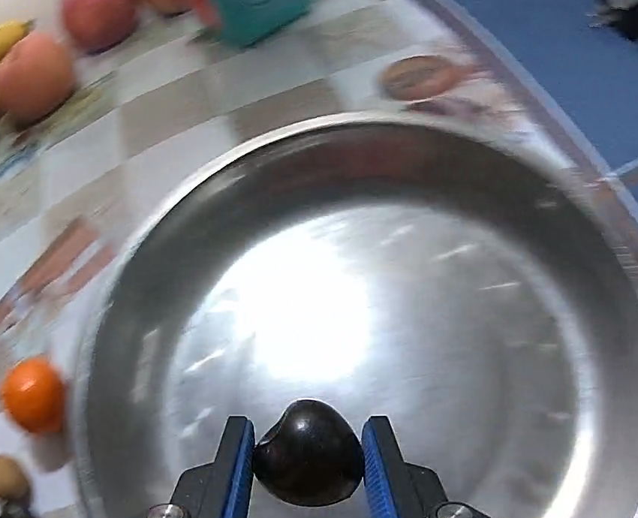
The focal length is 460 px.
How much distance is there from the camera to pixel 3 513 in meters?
0.154

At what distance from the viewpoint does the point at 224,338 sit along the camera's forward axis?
19.6 cm

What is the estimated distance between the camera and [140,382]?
0.598 ft

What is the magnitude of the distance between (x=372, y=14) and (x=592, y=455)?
11.59 inches

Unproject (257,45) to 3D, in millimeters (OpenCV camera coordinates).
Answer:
(-41, -150, 295)

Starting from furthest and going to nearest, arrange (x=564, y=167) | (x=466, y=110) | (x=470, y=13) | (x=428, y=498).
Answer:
(x=470, y=13), (x=466, y=110), (x=564, y=167), (x=428, y=498)

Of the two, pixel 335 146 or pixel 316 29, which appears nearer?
pixel 335 146

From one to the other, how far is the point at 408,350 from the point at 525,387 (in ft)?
0.165

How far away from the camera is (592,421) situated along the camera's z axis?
0.479ft

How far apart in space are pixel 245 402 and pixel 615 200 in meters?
0.200

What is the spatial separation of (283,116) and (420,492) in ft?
0.709

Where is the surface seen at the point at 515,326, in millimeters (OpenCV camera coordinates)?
(81, 26, 175)

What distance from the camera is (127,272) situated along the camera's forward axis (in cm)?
18.7

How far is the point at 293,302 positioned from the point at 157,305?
0.061 meters

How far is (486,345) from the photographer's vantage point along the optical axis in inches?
6.86

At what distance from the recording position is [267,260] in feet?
0.688

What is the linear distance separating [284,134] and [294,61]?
0.103m

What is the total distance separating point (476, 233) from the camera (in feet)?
0.642

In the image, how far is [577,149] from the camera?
0.210 meters

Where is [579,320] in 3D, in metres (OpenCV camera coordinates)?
(0.106, 0.022, 0.165)

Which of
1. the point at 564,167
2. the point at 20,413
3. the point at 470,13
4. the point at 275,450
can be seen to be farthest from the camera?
the point at 470,13

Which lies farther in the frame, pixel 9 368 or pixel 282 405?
pixel 9 368

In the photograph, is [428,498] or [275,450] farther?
[275,450]
